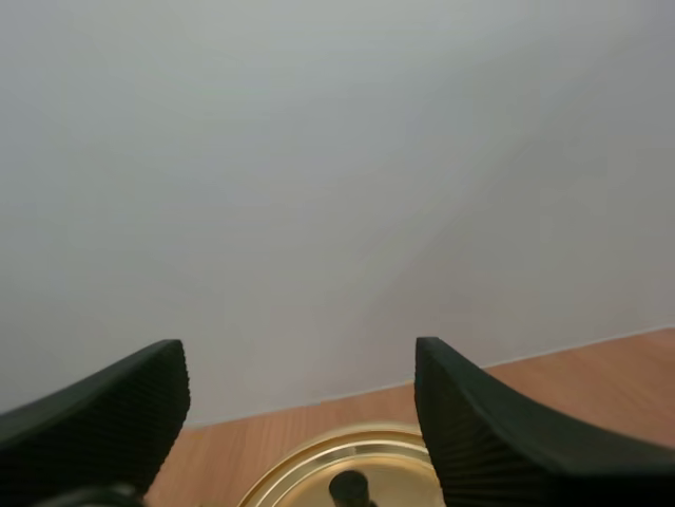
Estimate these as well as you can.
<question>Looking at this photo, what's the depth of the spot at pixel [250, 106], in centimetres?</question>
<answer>36.9 centimetres</answer>
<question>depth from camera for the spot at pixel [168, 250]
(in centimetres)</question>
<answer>40.7 centimetres</answer>
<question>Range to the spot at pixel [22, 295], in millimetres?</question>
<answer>410 millimetres</answer>
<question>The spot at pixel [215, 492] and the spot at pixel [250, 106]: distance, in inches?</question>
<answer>13.9 inches</answer>
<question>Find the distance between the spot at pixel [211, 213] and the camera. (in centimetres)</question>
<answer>39.8 centimetres</answer>
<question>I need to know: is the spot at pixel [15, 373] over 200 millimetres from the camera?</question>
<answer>yes</answer>
